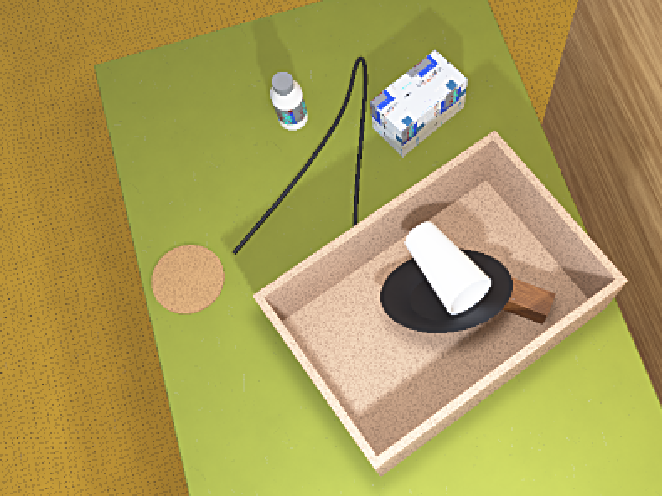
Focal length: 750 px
distance from point <530, 77> to the plate at <428, 310>? Answer: 140.9 centimetres
Based on this photo, what's the distance between point <403, 394> and point <527, 310>? Answer: 19.9 centimetres
Is point <530, 77> nearer the camera than the bottle at <289, 101>, or is it the reverse? Answer: the bottle at <289, 101>
Does the plate at <428, 310> sit beyond the 200 centimetres mark from the camera? Answer: no
What's the range from the camera to the block at <530, 302>? Answer: 96.5 centimetres
Estimate the real-world distance between the block at <530, 302> and the bottle at <289, 101>. Answer: 44.1 centimetres
